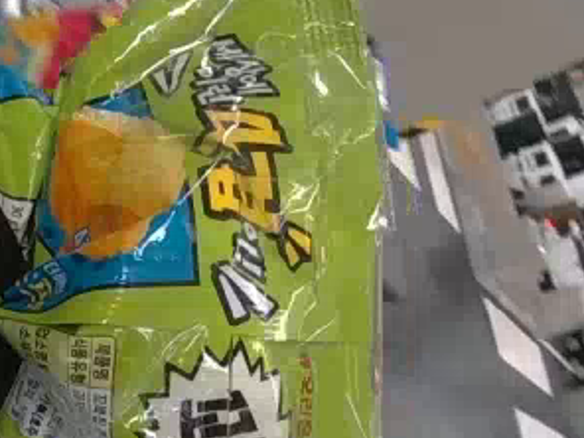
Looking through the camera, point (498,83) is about 242.2 cm away.
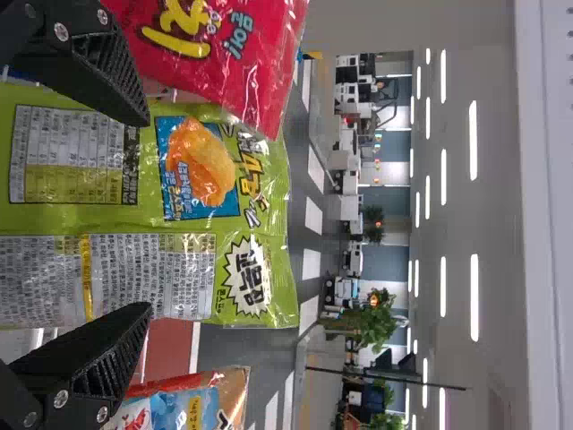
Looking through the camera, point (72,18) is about 10.1 cm away.
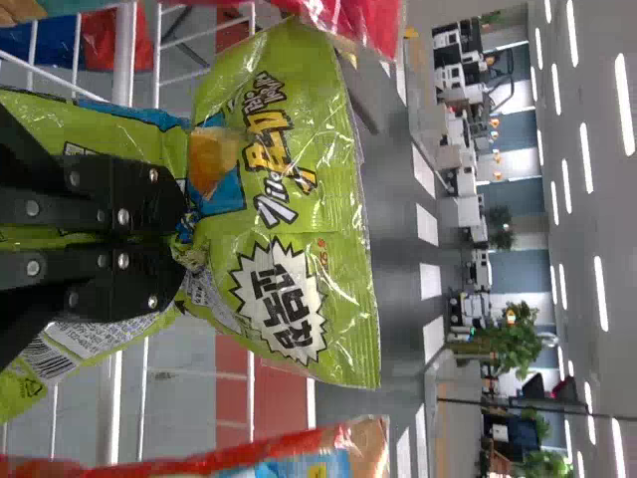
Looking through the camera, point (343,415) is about 296.0 cm away.
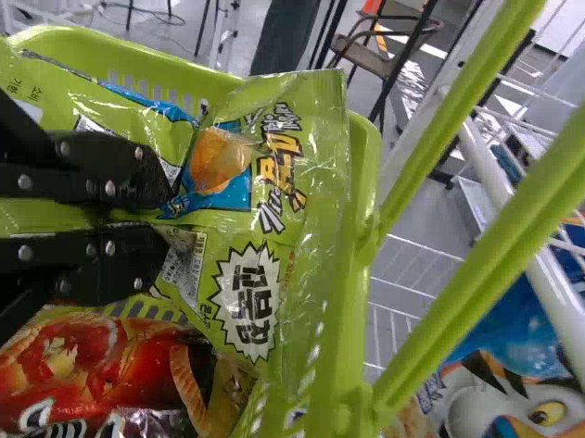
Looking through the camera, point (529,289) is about 28.3 cm away.
